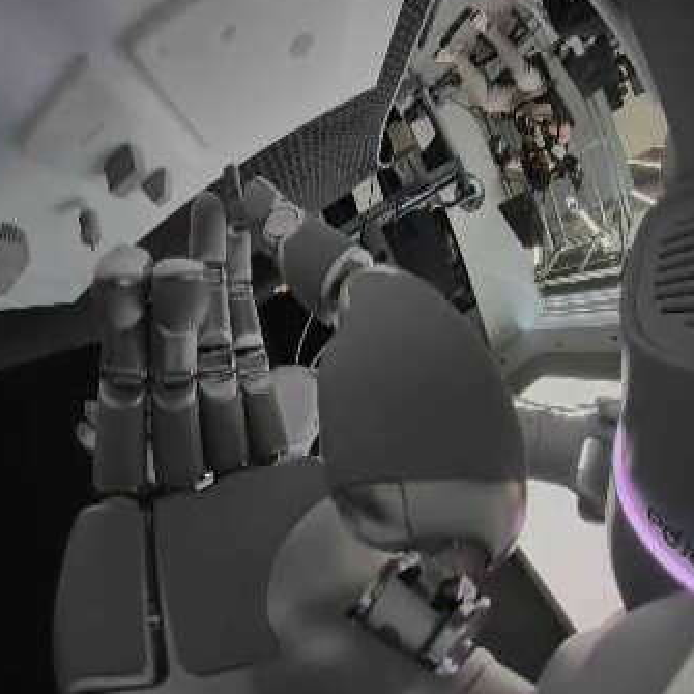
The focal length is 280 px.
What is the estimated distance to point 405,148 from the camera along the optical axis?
44.57 inches

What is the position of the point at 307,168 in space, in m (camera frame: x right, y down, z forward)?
(-0.046, -0.183, 0.324)

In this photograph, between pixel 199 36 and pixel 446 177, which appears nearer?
pixel 199 36

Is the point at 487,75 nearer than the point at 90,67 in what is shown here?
No

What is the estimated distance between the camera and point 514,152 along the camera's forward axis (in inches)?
74.50

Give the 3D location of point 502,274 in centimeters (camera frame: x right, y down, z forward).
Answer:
(189.1, -63.4, 308.1)

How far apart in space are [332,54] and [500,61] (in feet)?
8.457

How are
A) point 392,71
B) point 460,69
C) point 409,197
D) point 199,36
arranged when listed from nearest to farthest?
point 199,36 < point 392,71 < point 409,197 < point 460,69

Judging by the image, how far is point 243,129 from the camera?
0.550 ft

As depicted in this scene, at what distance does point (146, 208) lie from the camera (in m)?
0.174

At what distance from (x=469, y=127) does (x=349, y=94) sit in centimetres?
327.5

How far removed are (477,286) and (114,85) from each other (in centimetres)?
353.4

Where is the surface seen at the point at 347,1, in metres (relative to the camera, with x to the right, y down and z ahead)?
(0.008, -0.149, 0.104)

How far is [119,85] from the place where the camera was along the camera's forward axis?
0.072 m

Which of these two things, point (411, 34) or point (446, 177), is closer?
point (411, 34)

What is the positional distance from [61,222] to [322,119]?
0.239 metres

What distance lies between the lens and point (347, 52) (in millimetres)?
148

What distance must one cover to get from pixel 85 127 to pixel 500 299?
12.123ft

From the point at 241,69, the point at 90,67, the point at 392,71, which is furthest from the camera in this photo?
the point at 392,71

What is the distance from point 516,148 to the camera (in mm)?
1868

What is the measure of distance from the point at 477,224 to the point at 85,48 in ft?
11.397

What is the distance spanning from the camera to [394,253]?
1002 millimetres

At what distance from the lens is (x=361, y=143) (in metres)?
0.343
